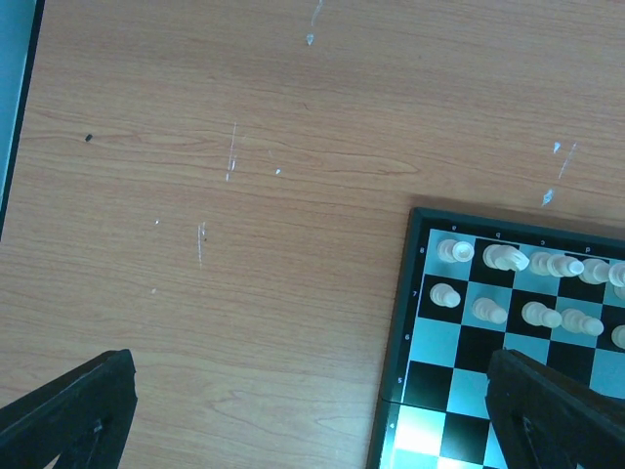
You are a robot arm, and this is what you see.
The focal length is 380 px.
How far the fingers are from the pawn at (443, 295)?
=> Around 184 millimeters
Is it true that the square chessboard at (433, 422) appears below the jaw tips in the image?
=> Yes
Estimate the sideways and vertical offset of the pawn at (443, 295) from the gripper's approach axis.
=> 89 millimeters to the right / 72 millimeters down
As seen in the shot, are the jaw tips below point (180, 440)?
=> No
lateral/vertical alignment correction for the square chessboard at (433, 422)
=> 87 millimeters to the right / 163 millimeters down
